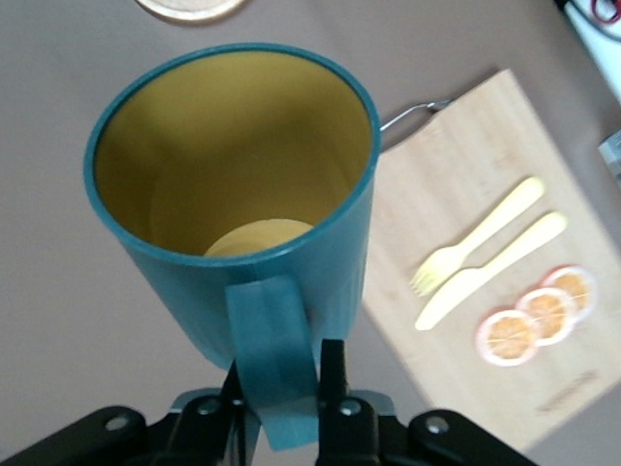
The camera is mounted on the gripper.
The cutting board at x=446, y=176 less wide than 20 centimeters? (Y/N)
N

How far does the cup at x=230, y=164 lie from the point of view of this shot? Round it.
Roughly 19 centimeters from the viewpoint.

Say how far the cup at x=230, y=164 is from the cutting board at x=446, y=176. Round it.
approx 33 centimeters

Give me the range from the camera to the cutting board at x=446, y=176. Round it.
Looks like 49 centimeters.

